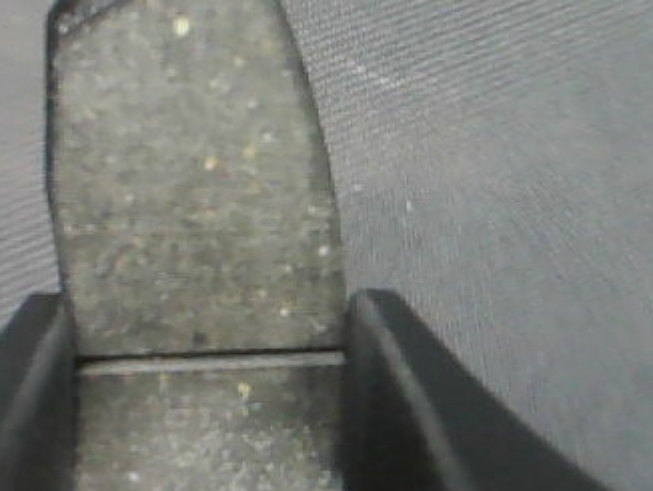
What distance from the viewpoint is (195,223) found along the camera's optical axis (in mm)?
118

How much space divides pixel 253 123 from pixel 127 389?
3.6cm

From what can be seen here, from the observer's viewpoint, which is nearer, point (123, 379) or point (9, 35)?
point (123, 379)

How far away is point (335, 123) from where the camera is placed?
27.3 centimetres

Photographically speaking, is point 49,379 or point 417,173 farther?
point 417,173

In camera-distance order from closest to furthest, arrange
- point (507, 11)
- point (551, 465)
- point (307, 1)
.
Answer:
point (551, 465) → point (307, 1) → point (507, 11)

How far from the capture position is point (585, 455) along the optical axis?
0.28 meters

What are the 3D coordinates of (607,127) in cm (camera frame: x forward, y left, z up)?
(30.1, -8.2, 3.5)

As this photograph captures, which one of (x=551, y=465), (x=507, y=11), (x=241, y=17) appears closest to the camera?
(x=551, y=465)

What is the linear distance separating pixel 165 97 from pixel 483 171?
18.3 cm

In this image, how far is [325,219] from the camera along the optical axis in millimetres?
121

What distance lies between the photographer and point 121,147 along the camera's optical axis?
0.12 meters

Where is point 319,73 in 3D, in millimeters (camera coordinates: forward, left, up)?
(274, 2, 48)

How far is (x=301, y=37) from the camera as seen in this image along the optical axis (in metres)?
0.27

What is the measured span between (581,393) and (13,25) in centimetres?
18.3

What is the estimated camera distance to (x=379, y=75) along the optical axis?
280 mm

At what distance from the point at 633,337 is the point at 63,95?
0.22 meters

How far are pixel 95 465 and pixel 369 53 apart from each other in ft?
0.59

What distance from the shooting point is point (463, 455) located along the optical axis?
3.56 inches

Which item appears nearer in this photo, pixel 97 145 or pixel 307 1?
pixel 97 145

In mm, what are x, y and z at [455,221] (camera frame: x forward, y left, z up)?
(281, -36, 7)

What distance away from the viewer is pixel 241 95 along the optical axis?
0.380 ft

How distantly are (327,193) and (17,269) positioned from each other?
14.3cm
